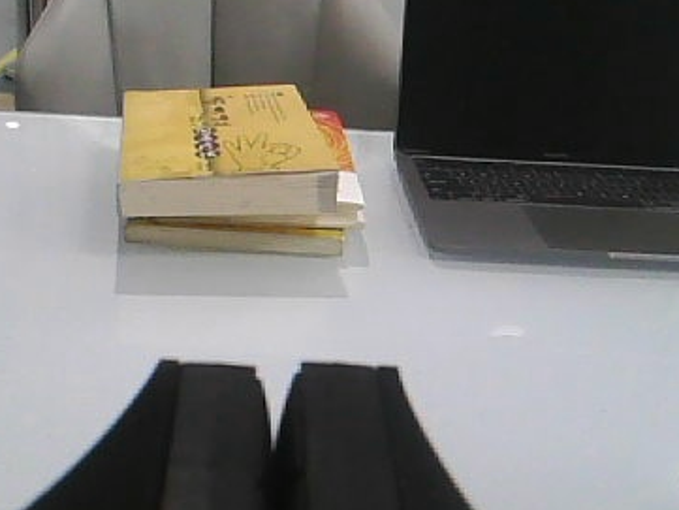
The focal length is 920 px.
The point at 324,371 — depth?

112 millimeters

Is the point at 249,51 at less than 2000 millimeters from the camera?

yes

Distance from camera to the point at 476,471: does it exceed 300 millimeters?

yes

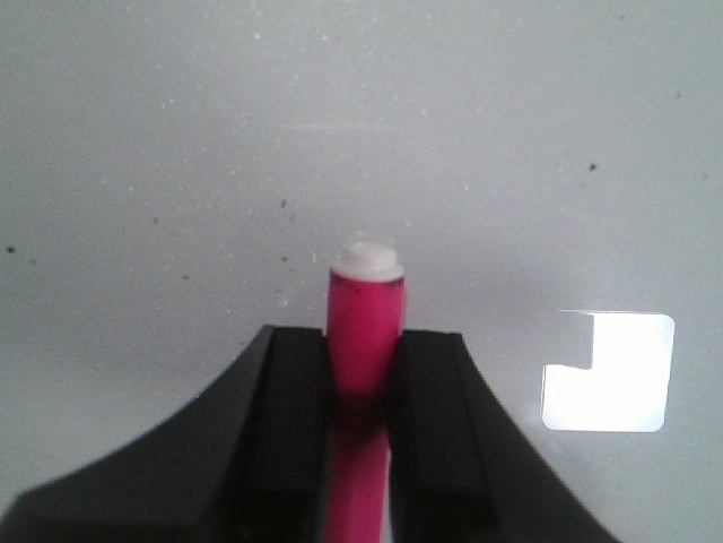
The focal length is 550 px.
The point at 28,440 — depth?

133 millimeters

Is the point at 436,382 at less than 130 millimeters from the camera?

yes

Distance from camera to the point at 225,479: does it exceed 100 millimeters?

no

